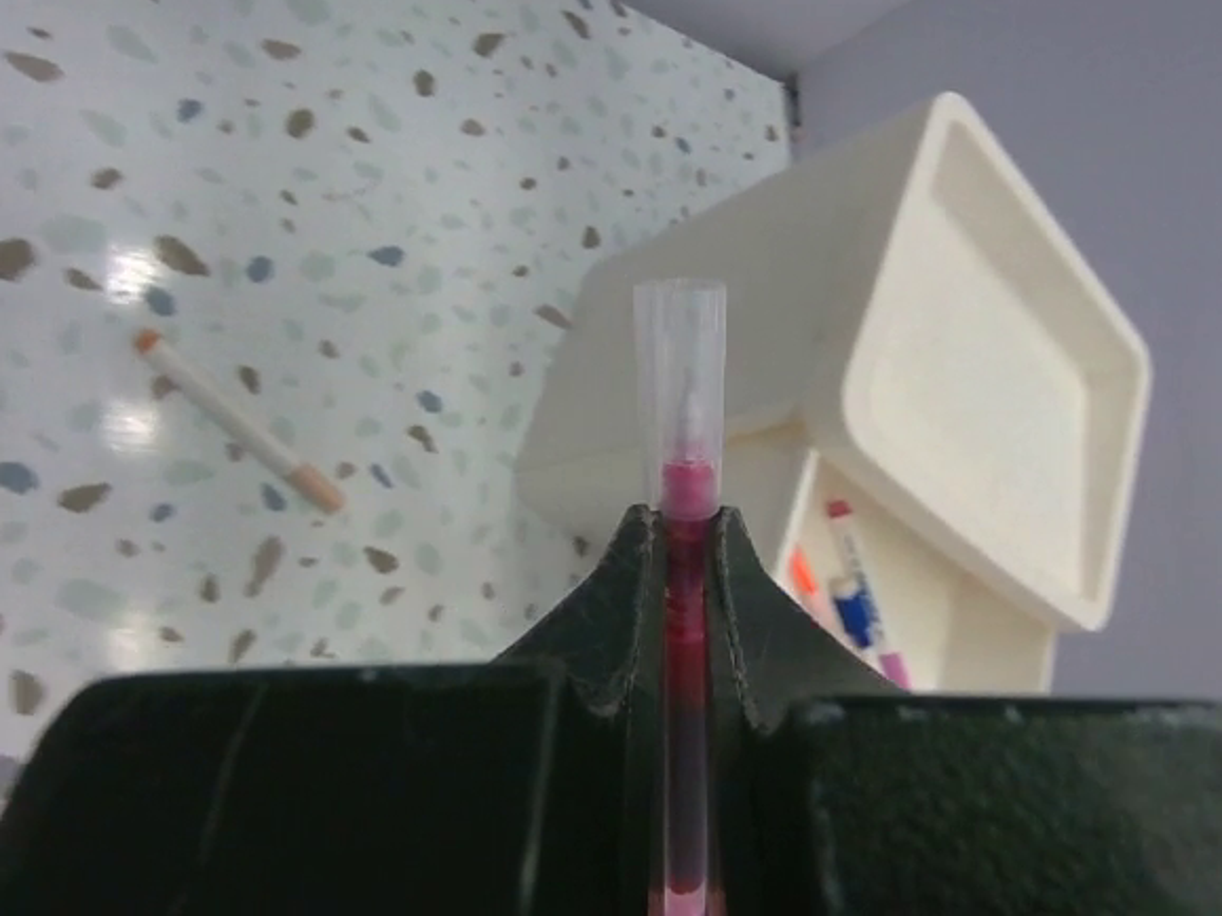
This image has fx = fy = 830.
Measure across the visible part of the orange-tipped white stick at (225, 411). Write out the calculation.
True size ≈ 12.3 cm
Edge pixels: (138, 337), (339, 508)
Apparent size = √((339 - 138)² + (508 - 337)²) = 264 px
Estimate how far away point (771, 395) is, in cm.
37.4
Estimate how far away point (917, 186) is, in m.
0.384
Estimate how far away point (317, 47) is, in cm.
47.8
